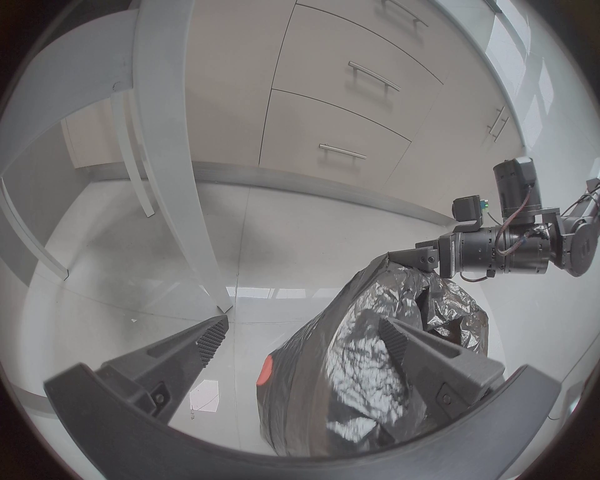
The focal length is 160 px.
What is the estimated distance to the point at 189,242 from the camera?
0.127 m

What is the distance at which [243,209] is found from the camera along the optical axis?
49.2 centimetres

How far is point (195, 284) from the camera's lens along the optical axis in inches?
12.31

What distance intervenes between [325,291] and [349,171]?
0.395 m

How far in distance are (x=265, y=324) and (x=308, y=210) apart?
1.310 feet

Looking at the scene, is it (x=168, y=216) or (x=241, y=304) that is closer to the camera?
(x=168, y=216)

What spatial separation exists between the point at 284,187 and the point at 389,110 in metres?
0.444

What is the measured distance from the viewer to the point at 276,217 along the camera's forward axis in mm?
509

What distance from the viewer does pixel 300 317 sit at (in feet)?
1.105

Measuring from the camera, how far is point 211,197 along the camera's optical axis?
485 millimetres

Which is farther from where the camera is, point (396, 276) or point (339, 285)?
point (339, 285)

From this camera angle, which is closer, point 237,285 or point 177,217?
point 177,217

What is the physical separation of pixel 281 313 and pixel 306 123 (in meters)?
0.477

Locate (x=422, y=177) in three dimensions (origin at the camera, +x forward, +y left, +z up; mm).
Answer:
(535, -495, 259)

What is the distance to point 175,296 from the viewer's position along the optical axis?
11.06 inches

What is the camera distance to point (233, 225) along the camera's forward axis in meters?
0.441

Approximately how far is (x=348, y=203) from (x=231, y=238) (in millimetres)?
504

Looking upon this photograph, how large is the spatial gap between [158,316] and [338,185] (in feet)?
2.264

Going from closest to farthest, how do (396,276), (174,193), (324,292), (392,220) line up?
(174,193) < (396,276) < (324,292) < (392,220)

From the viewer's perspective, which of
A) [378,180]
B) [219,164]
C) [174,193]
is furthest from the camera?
[378,180]

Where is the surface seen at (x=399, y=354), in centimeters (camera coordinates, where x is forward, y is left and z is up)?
(6.6, -5.2, -6.0)

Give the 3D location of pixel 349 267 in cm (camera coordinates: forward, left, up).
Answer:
(46.4, -14.5, -7.8)

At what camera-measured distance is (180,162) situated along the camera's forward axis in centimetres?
7.7
